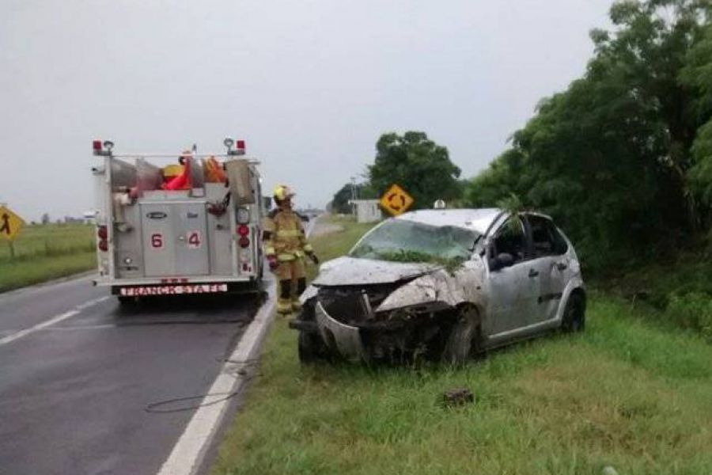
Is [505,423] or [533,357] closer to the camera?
[505,423]

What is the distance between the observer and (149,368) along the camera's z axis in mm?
8422

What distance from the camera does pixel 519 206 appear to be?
28.6 ft

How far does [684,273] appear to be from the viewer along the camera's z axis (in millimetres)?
18906

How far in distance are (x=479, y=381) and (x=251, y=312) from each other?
6880 mm

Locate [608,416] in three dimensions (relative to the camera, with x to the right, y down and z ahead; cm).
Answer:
(175, 124, 550)

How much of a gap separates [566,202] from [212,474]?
57.1 ft

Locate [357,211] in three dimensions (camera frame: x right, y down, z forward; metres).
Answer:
(0.20, -2.54, 78.25)

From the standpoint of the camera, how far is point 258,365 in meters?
8.26

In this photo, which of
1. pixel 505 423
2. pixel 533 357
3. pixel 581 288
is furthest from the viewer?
pixel 581 288

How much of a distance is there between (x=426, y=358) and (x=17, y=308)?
10438 millimetres

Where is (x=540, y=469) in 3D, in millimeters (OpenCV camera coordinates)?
(1010, 1266, 4340)

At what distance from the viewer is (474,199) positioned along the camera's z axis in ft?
111

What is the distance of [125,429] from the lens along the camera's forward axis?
20.0ft

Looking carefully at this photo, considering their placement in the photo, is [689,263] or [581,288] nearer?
[581,288]

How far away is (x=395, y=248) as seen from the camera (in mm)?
7945

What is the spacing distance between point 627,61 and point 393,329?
15.2 meters

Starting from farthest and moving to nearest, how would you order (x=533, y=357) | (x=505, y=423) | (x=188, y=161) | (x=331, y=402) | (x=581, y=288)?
(x=188, y=161) > (x=581, y=288) > (x=533, y=357) > (x=331, y=402) > (x=505, y=423)

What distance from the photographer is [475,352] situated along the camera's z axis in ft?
24.3

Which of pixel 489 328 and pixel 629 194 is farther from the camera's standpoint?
pixel 629 194

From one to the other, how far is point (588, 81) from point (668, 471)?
54.6 feet

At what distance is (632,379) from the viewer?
268 inches

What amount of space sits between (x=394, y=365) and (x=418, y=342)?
34 centimetres
